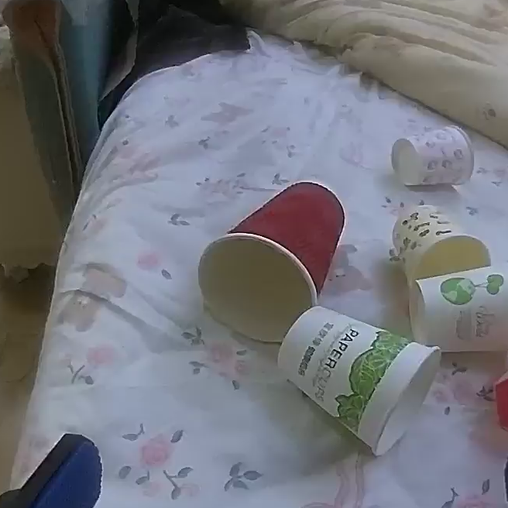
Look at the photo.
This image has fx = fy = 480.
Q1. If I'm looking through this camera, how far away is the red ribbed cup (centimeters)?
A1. 29.9 centimetres

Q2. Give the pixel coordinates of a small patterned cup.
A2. 430,158

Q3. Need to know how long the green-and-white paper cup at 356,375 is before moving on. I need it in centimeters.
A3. 9.3 centimetres

